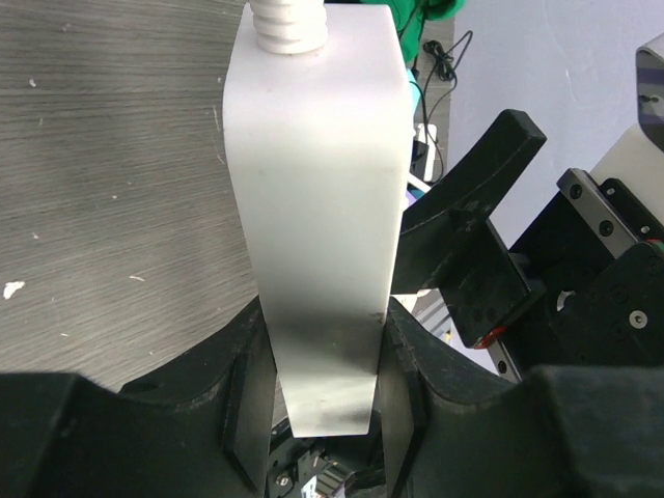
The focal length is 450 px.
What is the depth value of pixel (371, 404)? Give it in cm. Around 15.4 centimeters.
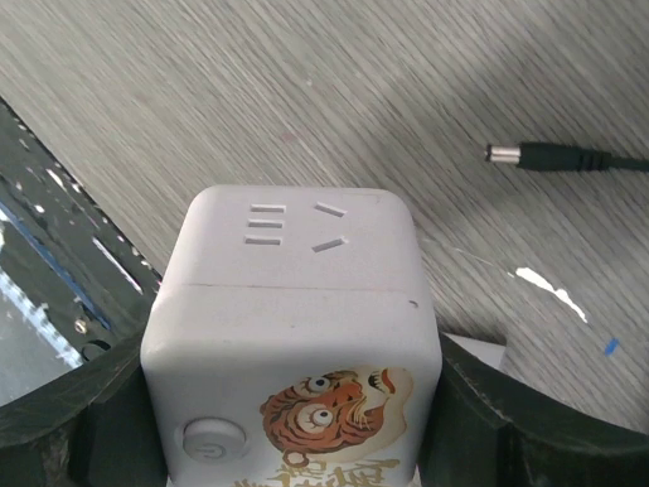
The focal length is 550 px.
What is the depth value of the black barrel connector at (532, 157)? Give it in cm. Around 16.4 centimeters.
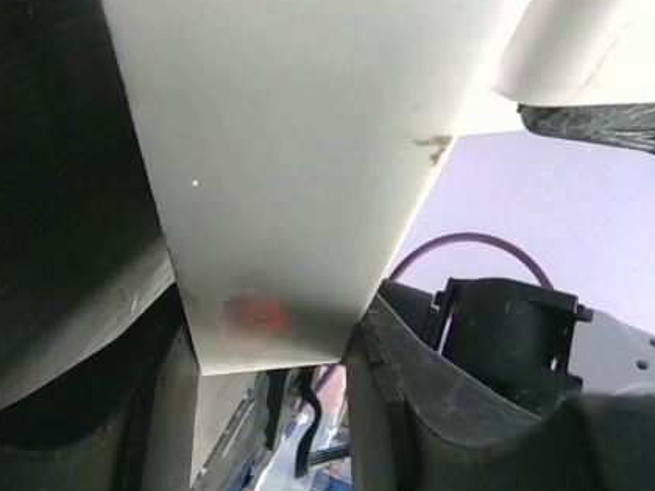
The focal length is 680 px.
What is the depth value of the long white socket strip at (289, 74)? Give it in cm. Around 6.2 centimeters.
